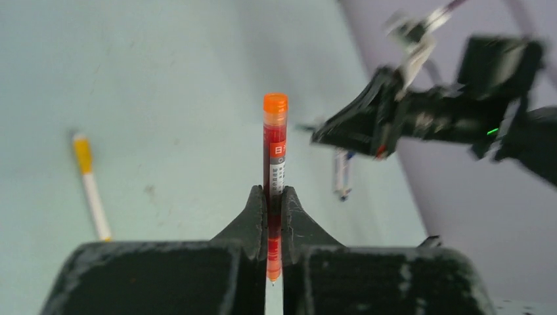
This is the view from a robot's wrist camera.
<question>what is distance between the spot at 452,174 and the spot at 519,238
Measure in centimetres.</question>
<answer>18.6 centimetres.</answer>
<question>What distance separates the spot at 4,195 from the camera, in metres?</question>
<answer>0.243 metres.</answer>
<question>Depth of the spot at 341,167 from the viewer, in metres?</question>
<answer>0.550 metres.</answer>
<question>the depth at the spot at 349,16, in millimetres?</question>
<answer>804 millimetres.</answer>
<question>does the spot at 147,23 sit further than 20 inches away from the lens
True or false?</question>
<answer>False.</answer>
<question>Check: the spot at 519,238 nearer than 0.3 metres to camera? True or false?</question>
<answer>False.</answer>
